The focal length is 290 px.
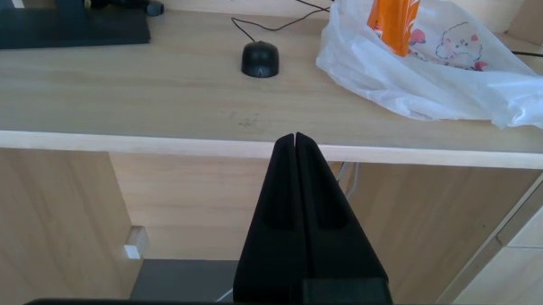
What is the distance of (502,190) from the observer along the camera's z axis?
366mm

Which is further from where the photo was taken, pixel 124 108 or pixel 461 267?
pixel 461 267

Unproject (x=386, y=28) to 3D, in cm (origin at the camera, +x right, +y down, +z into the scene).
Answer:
(15.7, -17.1, 40.0)

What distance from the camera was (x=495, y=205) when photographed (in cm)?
37.6

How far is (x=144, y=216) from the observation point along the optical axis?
988mm

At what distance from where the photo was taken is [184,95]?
12.99 inches

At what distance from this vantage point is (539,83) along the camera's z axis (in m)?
0.240

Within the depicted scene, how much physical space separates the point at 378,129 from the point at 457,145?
0.076 metres

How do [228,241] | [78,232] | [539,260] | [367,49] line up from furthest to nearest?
[228,241], [78,232], [539,260], [367,49]

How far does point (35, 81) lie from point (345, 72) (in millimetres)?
365

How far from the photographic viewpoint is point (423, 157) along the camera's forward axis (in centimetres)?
27.8

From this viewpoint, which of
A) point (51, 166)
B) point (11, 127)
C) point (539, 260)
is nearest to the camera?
point (11, 127)

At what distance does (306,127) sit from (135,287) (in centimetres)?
106.5

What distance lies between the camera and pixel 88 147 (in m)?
0.262

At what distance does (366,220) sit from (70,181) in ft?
2.390

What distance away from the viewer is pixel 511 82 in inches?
9.48

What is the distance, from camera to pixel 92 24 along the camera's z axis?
0.483m

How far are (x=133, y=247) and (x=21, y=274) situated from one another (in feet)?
1.376

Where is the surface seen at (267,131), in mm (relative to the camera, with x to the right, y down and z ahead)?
(-5, -20, 280)

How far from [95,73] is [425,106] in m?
0.393

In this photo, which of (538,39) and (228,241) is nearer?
(538,39)

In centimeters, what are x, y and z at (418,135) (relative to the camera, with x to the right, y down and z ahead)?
(14.6, -1.7, 29.2)

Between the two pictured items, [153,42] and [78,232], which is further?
[78,232]
